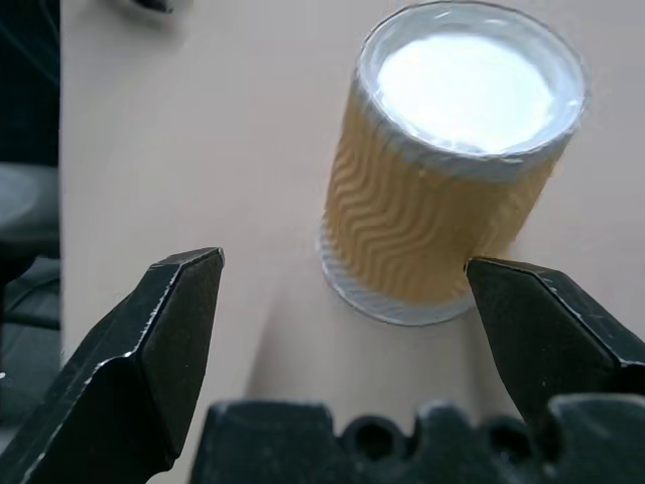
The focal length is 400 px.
[request] Going by depth from the camera, is the spot at <293, 340> the nearer one relative to the spot at <383, 218>?
[reply] No.
[request] Going by depth from the camera, is the spot at <425, 275> the nearer one relative to the spot at <522, 148>?
[reply] No.
[request] The spot at <463, 225> is how far from the camera (cm)?
[reply] Approximately 10.0 cm.
[request] How far away from the viewer does the spot at <468, 240> sit (cm)?
[reply] Approximately 10.4 cm.
[request] What's the camera's distance to the spot at <458, 207> (cm)?
[reply] Approximately 9.7 cm.
[request] Checking: how far is the spot at <293, 340> from the spot at <463, 225> (cm)?
[reply] Approximately 6.9 cm.
